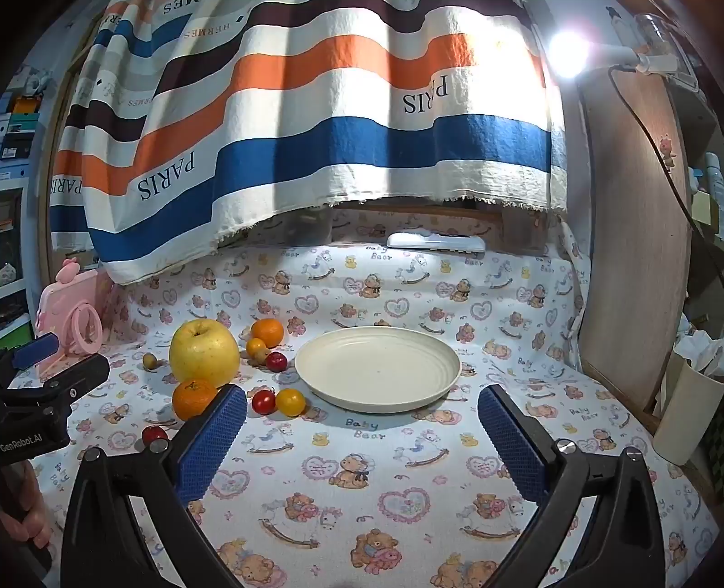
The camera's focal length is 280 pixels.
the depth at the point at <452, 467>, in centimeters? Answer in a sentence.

The point at <452, 467> has a depth from the camera of 18.4 centimetres.

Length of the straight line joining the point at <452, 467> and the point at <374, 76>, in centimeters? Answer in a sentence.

The point at <452, 467> and the point at <374, 76> sit about 45.5 centimetres from each other.

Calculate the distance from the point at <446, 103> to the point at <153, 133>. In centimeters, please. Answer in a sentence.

The Euclidean distance from the point at <446, 103> to the point at <153, 133> measures 45.2 centimetres.

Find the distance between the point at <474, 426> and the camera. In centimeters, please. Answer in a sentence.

The estimated depth of the point at <474, 426> from the camera is 23.1 centimetres.

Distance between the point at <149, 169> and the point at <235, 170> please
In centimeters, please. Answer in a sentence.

The estimated distance from the point at <235, 170> to the point at <149, 169> is 21.2 centimetres.

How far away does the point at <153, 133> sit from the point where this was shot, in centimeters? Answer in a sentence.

Seen from the camera, the point at <153, 133> lies at a depth of 30.6 centimetres.

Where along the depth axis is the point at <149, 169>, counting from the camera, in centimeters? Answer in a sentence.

The point at <149, 169> sits 32.9 centimetres from the camera.

